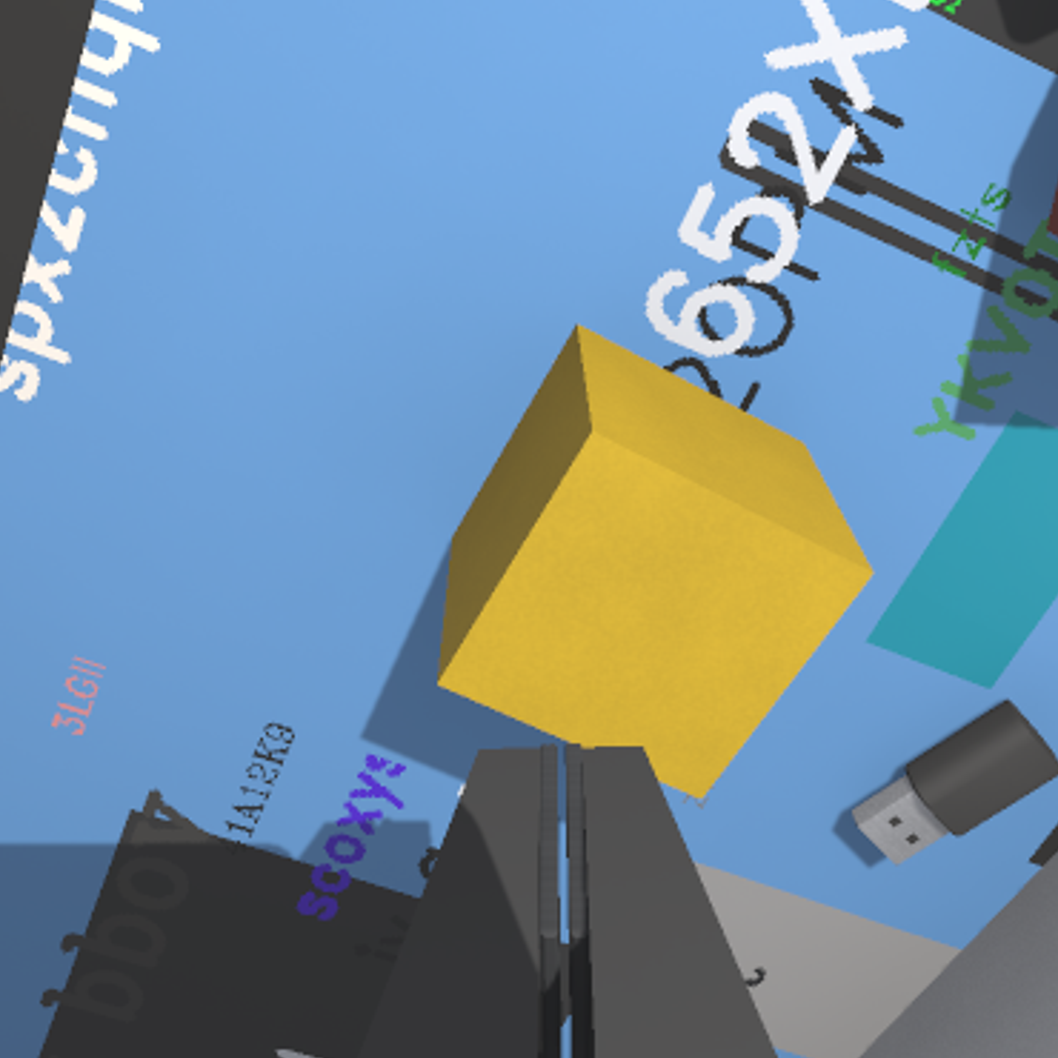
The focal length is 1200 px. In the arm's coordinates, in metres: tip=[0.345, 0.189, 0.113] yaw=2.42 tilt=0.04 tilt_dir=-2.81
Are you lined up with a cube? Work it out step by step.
Cube: at (644, 567)
Spot straight below the gripper: (554, 651)
Error right in the image ≈ 0.011 m
Error up in the image ≈ 0.012 m
Image right, in the arm's axes = (cos(yaw), sin(yaw)) = (cos(2.42), sin(2.42)) = (-0.751, 0.661)
Image up, in the arm's axes = (-sin(yaw), cos(yaw)) = (-0.661, -0.751)
Move = error right × image right + error up × image up = 0.011 × (-0.751, 0.661) + 0.012 × (-0.661, -0.751) = (-0.016, -0.002) m
Target = tip + move = (0.345, 0.189) + (-0.016, -0.002) = (0.329, 0.187) m
Length of the move = √((-0.016)² + (-0.002)²) = 0.016 m
Lined up (within 0.02 m)? 0.016 < 0.02, so yes
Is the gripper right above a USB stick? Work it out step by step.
USB stick: at (959, 784)
Spot straight below the gripper: (554, 651)
Error right in the image ≈ 0.068 m
Error up in the image ≈ -0.048 m
Image right, in the arm's axes = (cos(yaw), sin(yaw)) = (cos(2.42), sin(2.42)) = (-0.751, 0.661)
Image up, in the arm's axes = (-sin(yaw), cos(yaw)) = (-0.661, -0.751)
Move = error right × image right + error up × image up = 0.068 × (-0.751, 0.661) + (-0.048) × (-0.661, -0.751) = (-0.019, 0.081) m
Target = tip + move = (0.345, 0.189) + (-0.019, 0.081) = (0.326, 0.270) m
Length of the move = √((-0.019)² + 0.081²) = 0.083 m
Lined up (within 0.02 m)? 0.083 ≥ 0.02, so no
